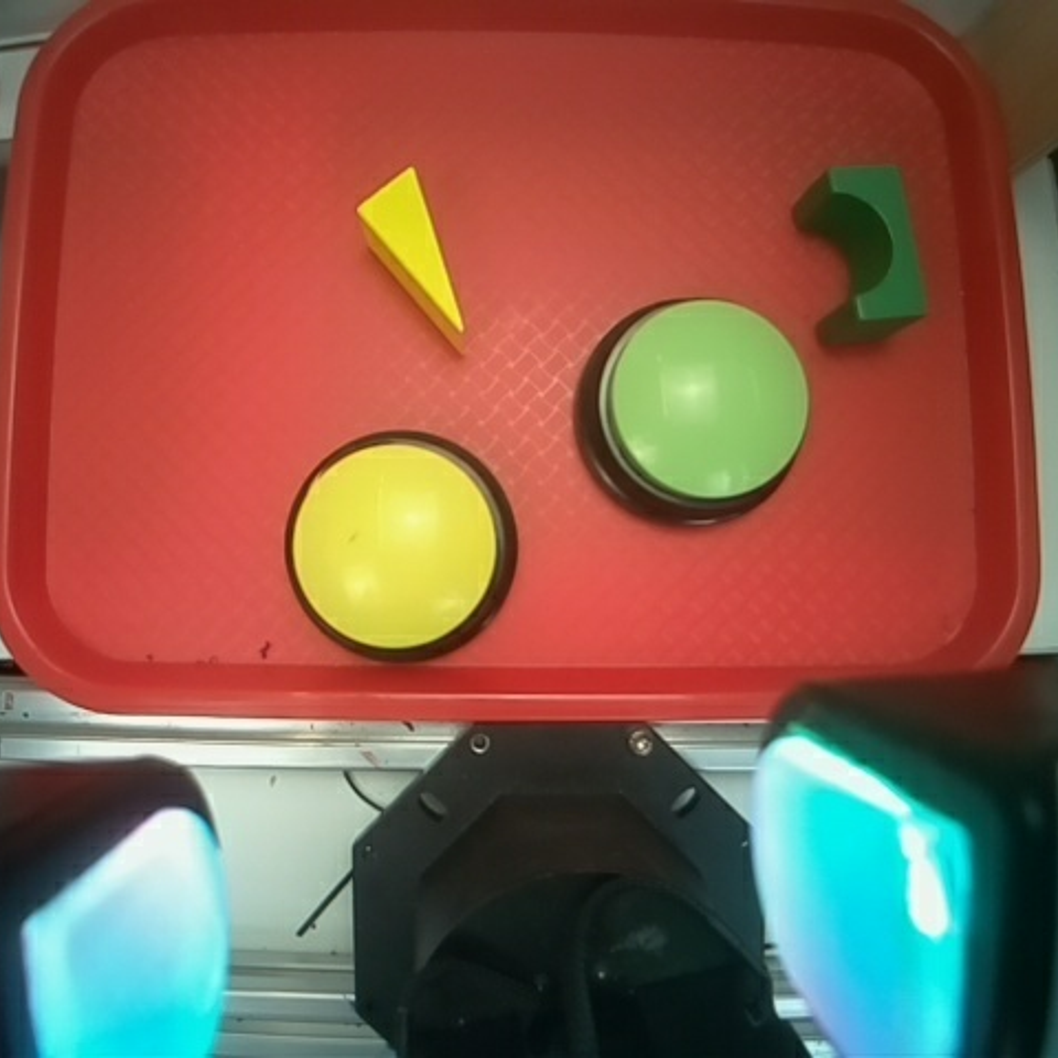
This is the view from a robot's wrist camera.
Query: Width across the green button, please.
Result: around 0.072 meters
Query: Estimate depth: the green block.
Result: around 0.264 meters
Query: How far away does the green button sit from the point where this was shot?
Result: around 0.250 meters
